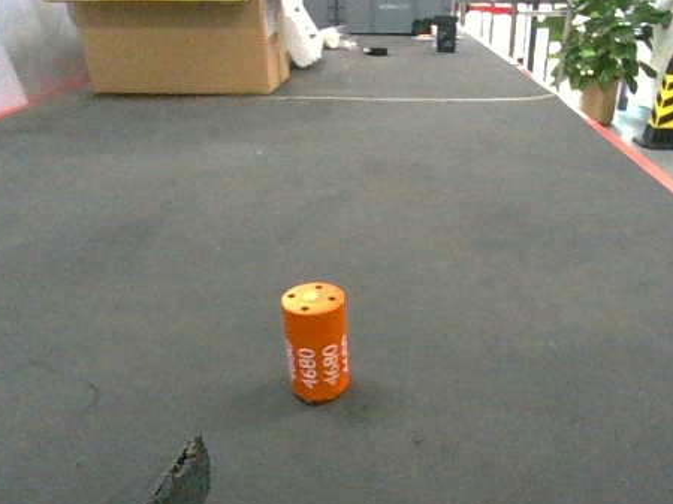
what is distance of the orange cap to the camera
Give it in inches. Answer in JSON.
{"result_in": 16.3}
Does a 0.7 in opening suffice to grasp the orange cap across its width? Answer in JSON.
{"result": false}
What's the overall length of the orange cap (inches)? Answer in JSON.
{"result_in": 3.4}
